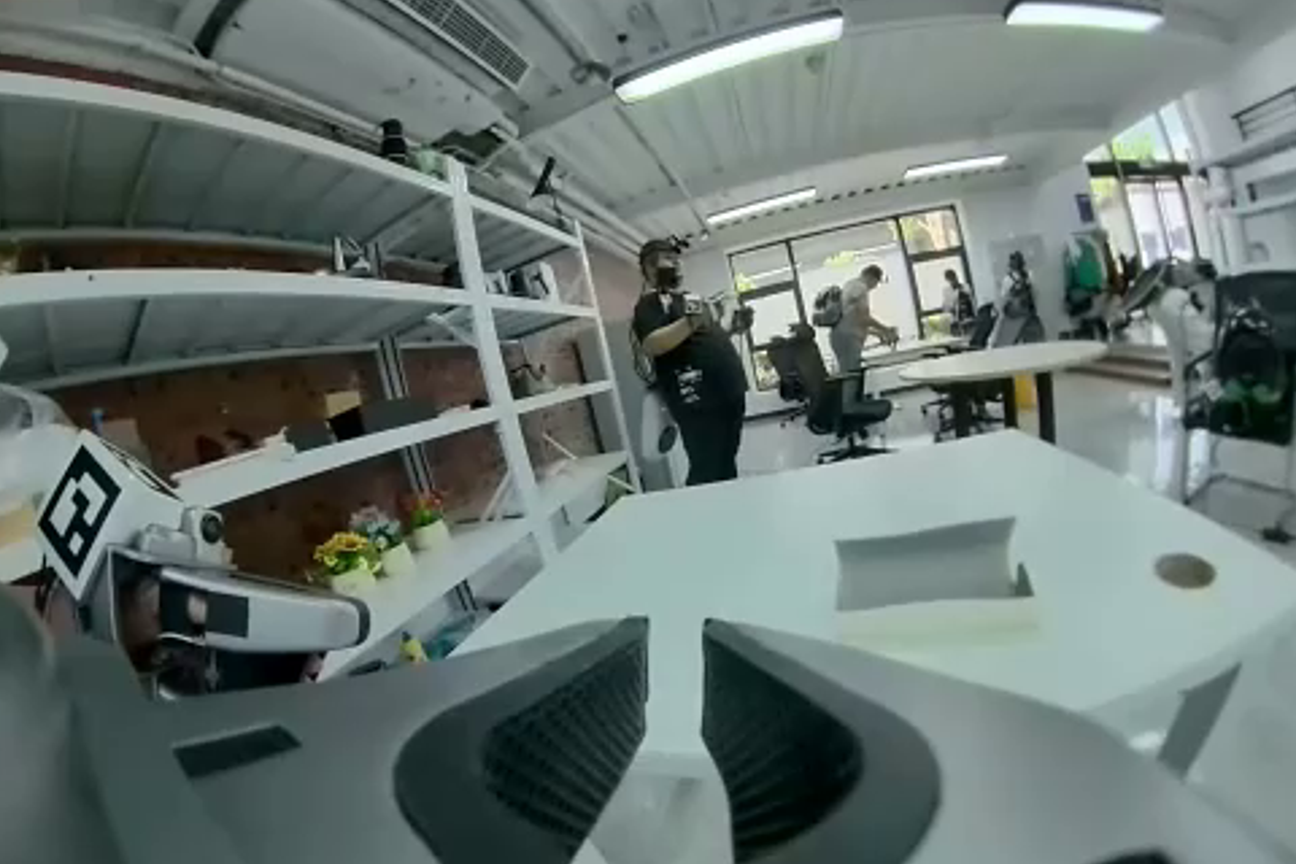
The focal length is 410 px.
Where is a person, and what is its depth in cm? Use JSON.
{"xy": [687, 390], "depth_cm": 197.4}
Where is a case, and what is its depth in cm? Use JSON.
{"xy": [938, 565], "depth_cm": 33.5}
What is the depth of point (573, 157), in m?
2.964
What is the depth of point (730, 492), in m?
0.738
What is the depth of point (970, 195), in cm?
427.5
